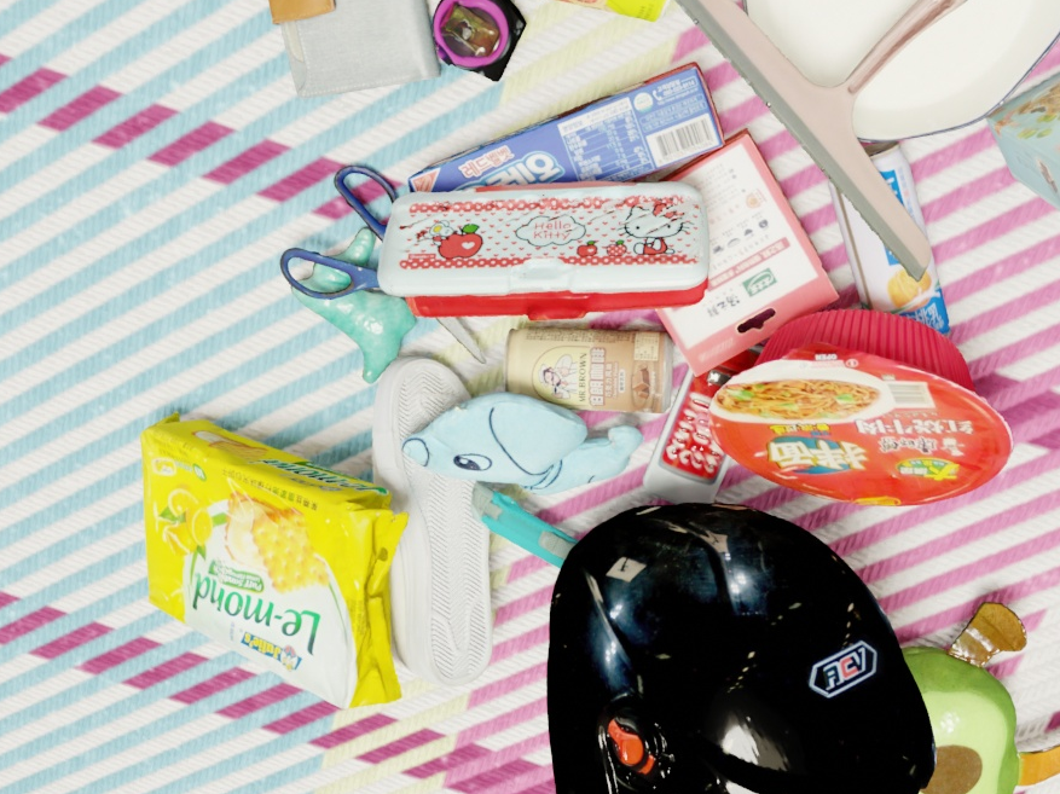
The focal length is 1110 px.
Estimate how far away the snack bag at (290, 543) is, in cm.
80.6
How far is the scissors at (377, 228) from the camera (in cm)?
78.5
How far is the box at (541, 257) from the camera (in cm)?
68.8
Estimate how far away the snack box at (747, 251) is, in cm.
75.6
